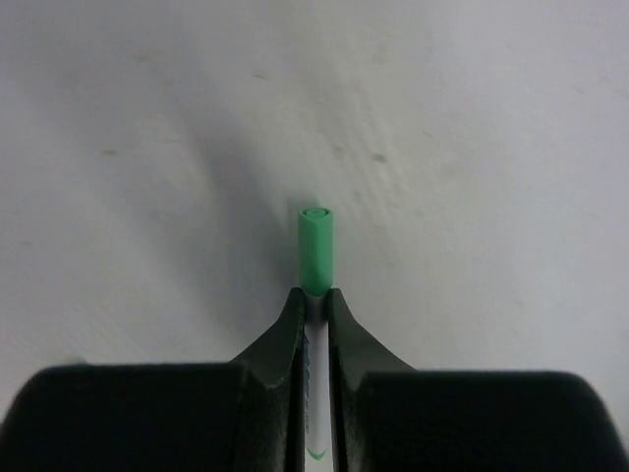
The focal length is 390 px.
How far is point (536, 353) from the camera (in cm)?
19.1
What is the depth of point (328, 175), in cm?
13.9
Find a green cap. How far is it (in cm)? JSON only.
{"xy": [315, 220], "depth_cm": 12.7}
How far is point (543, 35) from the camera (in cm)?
13.2
